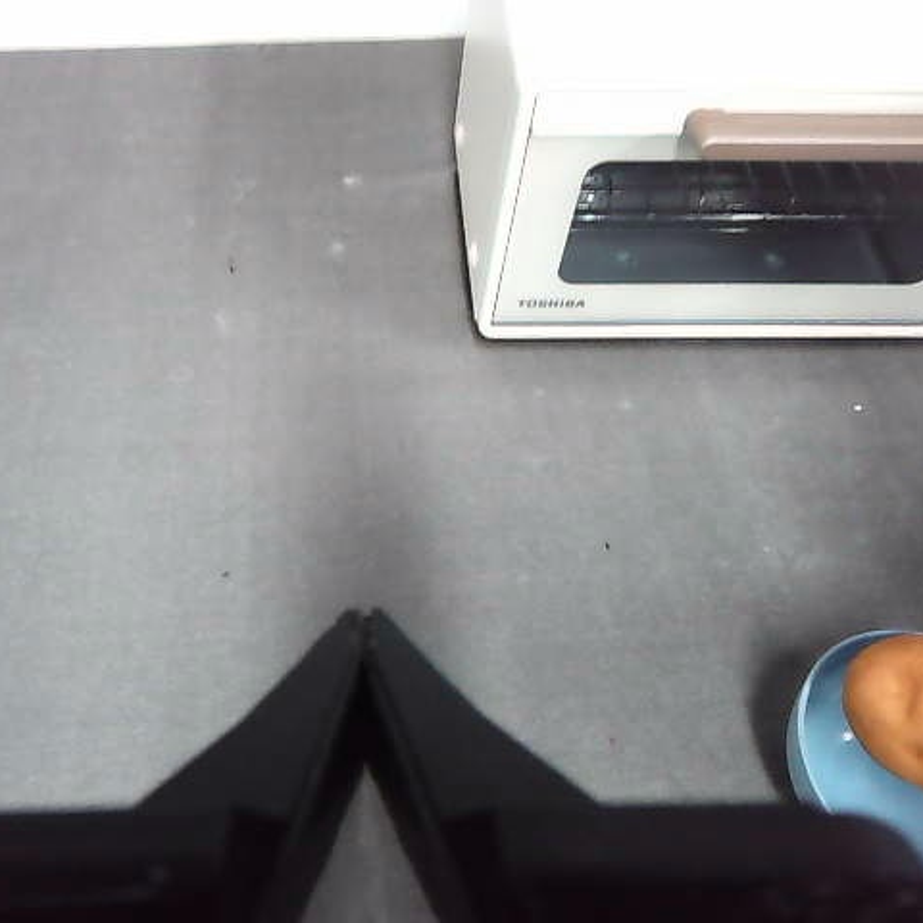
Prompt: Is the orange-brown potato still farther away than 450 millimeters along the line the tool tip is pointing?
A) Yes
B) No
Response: B) No

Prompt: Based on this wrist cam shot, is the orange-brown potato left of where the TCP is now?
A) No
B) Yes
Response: A) No

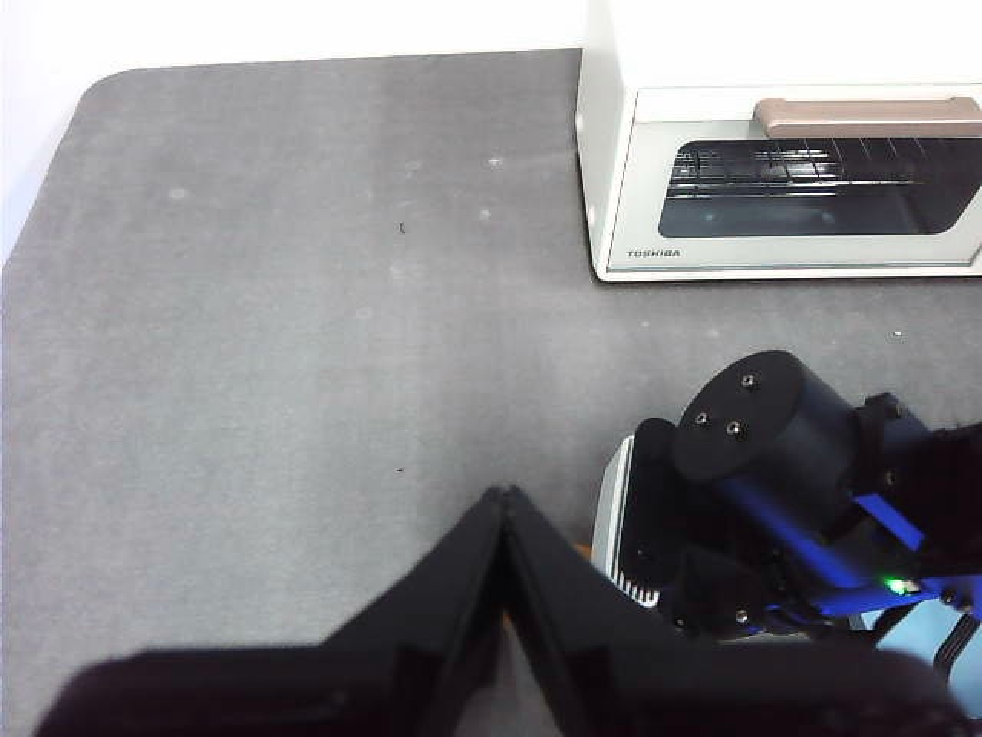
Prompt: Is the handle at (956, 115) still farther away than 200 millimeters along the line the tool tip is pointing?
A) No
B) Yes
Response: B) Yes

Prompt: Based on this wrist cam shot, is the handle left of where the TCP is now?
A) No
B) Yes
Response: A) No

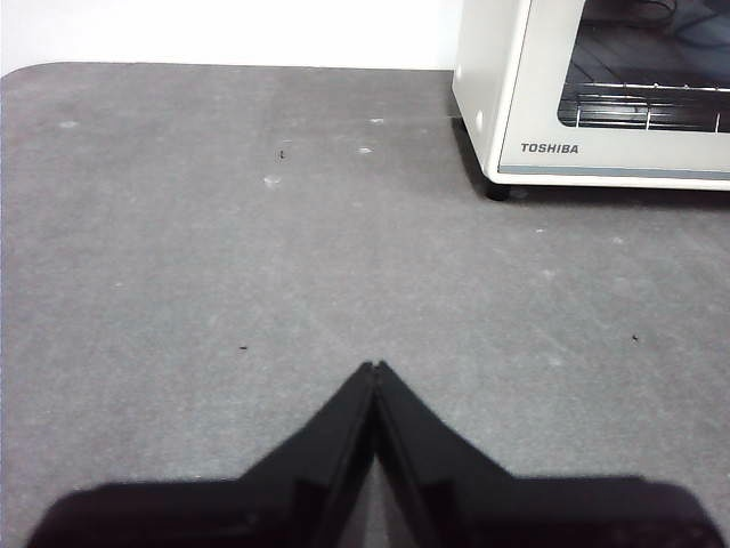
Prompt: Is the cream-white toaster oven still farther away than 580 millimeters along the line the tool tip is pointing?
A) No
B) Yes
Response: A) No

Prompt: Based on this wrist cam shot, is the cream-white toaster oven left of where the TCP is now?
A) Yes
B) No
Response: B) No

